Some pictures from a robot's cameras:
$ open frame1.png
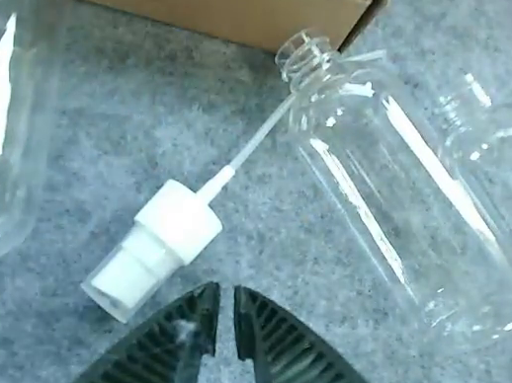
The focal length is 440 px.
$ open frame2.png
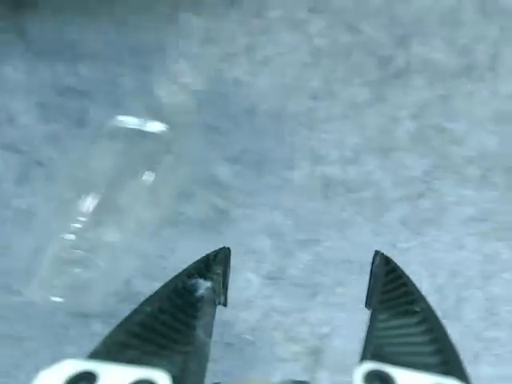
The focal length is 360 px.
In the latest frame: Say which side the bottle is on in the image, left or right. left
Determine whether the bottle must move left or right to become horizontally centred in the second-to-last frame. left
